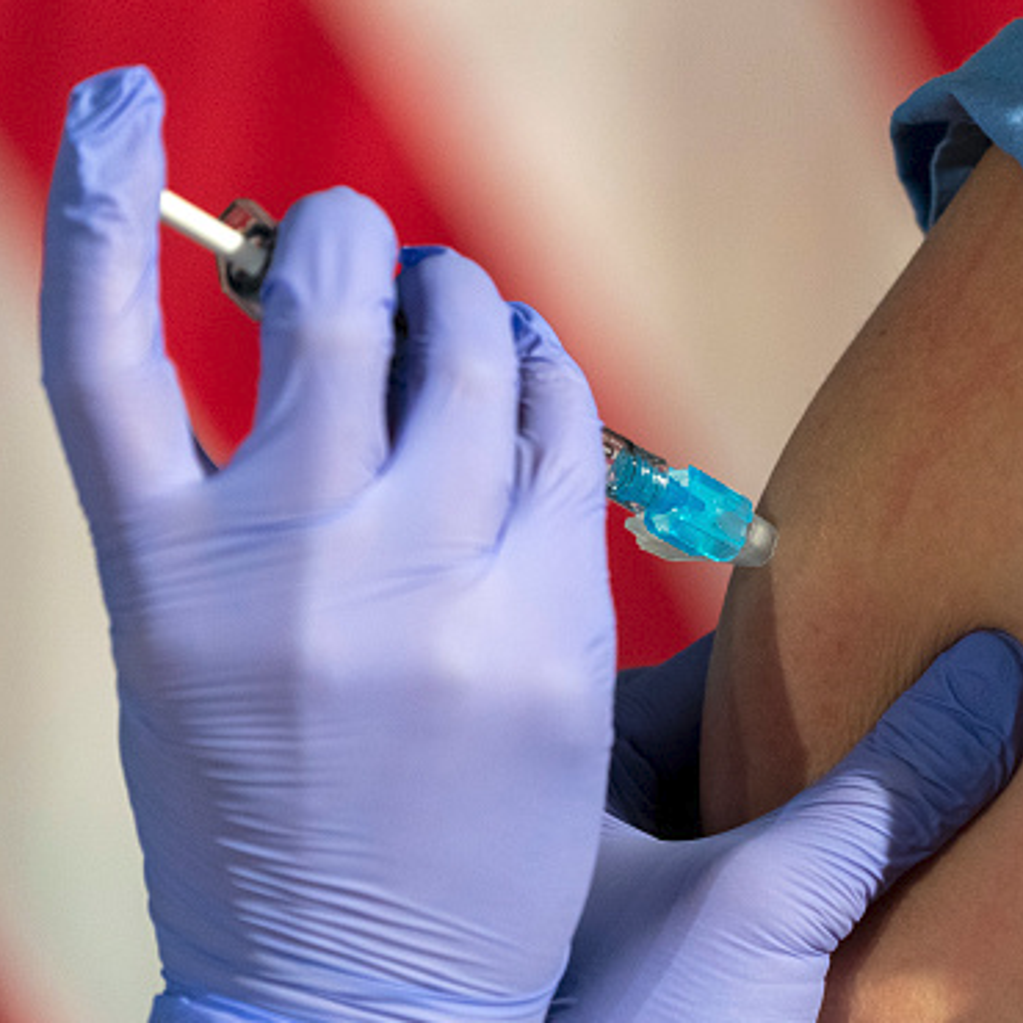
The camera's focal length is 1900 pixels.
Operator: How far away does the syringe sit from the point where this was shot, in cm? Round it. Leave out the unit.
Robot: 32
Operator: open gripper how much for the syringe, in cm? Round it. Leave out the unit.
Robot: 1
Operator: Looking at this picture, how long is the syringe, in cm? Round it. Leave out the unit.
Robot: 12
